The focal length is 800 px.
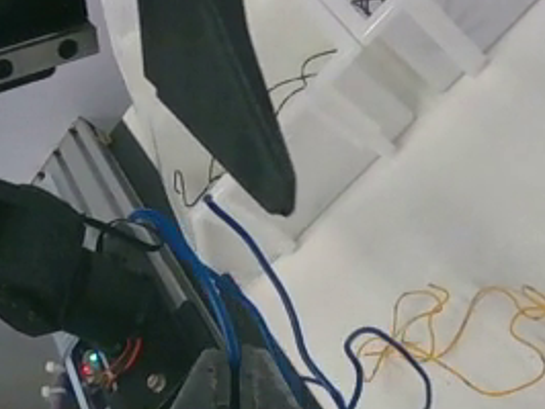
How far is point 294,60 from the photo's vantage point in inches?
22.02

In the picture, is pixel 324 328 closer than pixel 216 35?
No

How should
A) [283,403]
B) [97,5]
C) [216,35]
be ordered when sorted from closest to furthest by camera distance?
[283,403]
[216,35]
[97,5]

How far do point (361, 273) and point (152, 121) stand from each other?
0.244 m

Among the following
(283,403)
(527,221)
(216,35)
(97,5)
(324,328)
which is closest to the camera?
(283,403)

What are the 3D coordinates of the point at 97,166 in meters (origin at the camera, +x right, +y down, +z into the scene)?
(-0.170, -0.036, 0.776)

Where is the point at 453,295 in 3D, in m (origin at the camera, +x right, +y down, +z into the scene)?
(0.095, 0.048, 0.421)

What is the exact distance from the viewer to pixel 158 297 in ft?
1.934

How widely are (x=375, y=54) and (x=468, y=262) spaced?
0.126 meters

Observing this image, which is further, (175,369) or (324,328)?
(175,369)

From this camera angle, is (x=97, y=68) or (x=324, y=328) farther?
(x=97, y=68)

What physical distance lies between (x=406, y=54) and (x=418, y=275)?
12.5cm

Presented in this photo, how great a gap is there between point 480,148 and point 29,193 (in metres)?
0.287

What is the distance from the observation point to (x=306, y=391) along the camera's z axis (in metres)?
0.460

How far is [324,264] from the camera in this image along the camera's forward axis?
0.499m

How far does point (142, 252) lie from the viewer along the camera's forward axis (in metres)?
0.627

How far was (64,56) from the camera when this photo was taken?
23.5cm

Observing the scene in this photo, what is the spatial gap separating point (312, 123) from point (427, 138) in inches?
2.92

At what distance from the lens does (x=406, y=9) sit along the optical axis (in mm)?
441

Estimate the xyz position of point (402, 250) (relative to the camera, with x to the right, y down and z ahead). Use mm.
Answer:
(74, 27, 460)

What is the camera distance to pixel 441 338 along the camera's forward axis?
1.355 ft

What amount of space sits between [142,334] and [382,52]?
0.888ft

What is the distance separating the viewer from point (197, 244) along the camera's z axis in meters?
0.490
